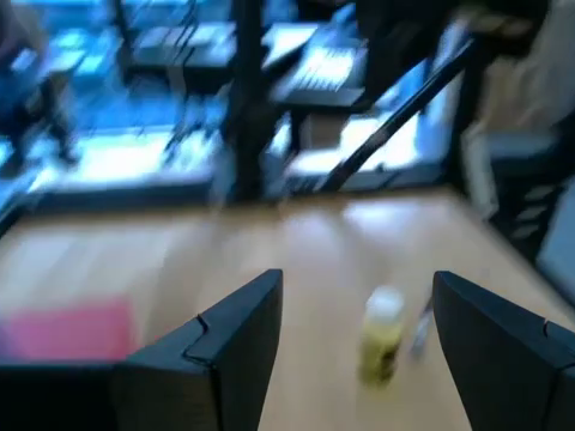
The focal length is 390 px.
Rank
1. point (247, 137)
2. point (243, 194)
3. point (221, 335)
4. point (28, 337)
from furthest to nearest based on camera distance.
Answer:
point (243, 194) → point (247, 137) → point (28, 337) → point (221, 335)

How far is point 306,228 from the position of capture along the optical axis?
585mm

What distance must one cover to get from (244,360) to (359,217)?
548mm

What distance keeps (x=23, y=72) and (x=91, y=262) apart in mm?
1845

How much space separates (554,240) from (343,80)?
1590mm

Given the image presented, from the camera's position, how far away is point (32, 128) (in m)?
2.131

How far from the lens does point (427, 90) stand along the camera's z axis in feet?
1.938

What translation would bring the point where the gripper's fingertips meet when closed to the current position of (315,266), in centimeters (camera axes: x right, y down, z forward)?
(1.8, 4.7, 40.0)

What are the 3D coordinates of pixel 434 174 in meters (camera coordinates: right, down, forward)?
(0.267, -0.075, 0.684)

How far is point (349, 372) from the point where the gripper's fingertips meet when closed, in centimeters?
29.2

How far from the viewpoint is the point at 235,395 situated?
0.226 feet

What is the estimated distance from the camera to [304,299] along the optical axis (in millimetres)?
455

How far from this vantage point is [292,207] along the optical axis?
0.640 metres

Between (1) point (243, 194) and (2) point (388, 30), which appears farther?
(1) point (243, 194)

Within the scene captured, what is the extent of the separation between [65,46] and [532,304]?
9.437 ft

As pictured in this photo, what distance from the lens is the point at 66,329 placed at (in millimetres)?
370

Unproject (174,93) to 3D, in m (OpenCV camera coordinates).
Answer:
(-0.287, -0.312, 1.023)

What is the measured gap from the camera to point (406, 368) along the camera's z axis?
1.200 ft

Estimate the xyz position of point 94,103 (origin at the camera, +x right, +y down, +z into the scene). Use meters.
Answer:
(-1.277, -0.744, 2.687)

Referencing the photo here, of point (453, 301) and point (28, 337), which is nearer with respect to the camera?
point (453, 301)

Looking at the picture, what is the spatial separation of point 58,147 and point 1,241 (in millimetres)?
1707

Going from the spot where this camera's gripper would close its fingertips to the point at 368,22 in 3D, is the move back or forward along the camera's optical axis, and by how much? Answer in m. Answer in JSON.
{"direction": "forward", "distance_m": 0.151}

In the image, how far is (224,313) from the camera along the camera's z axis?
0.078 metres

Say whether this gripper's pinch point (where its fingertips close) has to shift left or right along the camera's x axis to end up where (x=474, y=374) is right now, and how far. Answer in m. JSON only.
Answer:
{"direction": "right", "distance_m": 0.020}

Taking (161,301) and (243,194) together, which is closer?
(161,301)

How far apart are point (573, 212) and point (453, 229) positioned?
2110 millimetres

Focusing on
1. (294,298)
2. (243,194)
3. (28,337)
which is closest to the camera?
(28,337)
